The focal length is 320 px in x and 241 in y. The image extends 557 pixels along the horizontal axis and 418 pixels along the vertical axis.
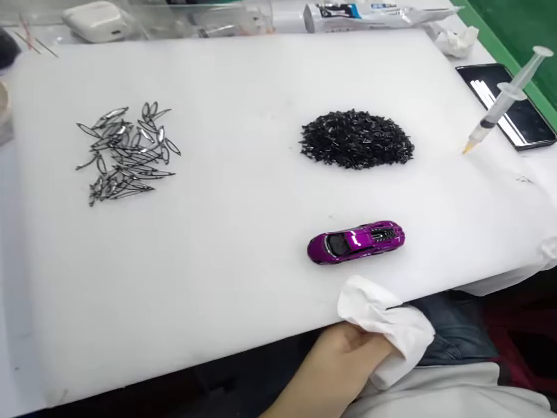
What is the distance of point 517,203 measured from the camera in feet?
0.79

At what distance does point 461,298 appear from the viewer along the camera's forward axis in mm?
899

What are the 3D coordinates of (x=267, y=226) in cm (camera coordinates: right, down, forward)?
(-0.7, 1.9, 26.3)

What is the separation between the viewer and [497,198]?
0.804 feet

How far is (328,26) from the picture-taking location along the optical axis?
1.248 feet

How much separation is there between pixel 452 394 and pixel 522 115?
1.247 feet

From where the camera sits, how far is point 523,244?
0.22 metres

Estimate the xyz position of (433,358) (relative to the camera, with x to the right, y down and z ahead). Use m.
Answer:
(0.164, 0.221, 0.299)

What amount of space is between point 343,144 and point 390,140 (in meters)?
0.04

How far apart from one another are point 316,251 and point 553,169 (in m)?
0.27

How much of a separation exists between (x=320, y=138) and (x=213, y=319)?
0.21 m

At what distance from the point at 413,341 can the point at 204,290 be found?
15.7 cm

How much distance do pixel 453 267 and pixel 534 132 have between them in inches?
9.14

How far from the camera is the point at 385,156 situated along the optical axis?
280mm

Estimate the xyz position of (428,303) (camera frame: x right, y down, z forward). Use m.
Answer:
(0.183, 0.159, 0.353)

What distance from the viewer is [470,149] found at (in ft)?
0.88

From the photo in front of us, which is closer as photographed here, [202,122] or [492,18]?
[202,122]

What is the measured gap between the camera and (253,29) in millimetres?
408

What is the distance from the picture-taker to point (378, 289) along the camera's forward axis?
0.717 ft
